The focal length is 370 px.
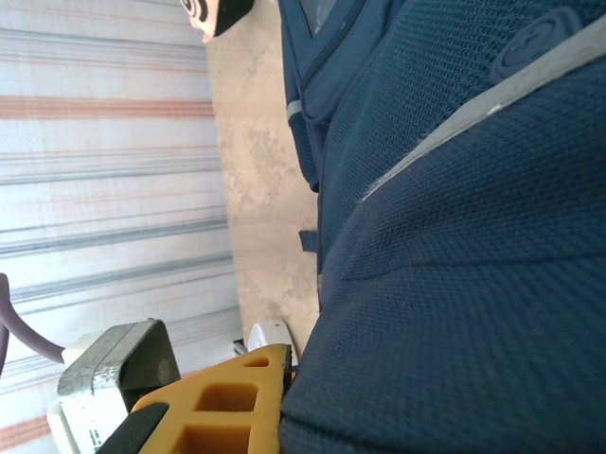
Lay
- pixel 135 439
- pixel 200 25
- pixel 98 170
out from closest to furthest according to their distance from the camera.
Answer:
pixel 135 439 → pixel 200 25 → pixel 98 170

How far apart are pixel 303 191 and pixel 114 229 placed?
0.412 m

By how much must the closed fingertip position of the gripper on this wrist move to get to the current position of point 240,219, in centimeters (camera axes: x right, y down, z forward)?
(-10.9, -4.6, 53.4)

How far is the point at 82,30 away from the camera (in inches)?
24.41

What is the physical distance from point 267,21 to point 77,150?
405 mm

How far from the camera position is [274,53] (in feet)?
1.459

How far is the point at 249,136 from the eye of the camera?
21.55 inches

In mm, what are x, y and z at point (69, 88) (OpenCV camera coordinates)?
(-395, -231, 615)

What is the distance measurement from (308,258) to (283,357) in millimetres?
358

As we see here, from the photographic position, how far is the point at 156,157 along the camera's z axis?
686mm

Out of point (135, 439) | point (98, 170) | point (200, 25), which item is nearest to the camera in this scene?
point (135, 439)

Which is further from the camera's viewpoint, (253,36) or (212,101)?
(212,101)

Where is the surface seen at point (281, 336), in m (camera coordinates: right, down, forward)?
(-0.031, 0.150, 0.502)

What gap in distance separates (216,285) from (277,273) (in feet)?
0.893

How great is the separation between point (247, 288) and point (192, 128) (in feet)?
1.075

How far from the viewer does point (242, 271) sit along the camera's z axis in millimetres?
660

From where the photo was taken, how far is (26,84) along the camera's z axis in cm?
58.7

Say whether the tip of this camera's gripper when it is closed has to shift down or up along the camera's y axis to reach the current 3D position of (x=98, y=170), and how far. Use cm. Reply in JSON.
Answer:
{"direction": "up", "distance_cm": 13.2}

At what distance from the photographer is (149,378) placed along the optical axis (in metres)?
0.141

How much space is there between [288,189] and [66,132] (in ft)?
1.399

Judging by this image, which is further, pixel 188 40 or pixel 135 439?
pixel 188 40

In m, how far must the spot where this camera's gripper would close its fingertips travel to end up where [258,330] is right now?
0.437

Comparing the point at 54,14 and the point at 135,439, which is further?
the point at 54,14

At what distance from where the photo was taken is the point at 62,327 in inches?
24.61

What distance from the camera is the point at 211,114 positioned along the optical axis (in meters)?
0.731

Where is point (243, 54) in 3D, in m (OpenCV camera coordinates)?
(-0.087, -0.244, 0.523)

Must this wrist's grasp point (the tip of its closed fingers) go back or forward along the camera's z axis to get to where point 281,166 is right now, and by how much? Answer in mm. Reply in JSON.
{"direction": "forward", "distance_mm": 373}
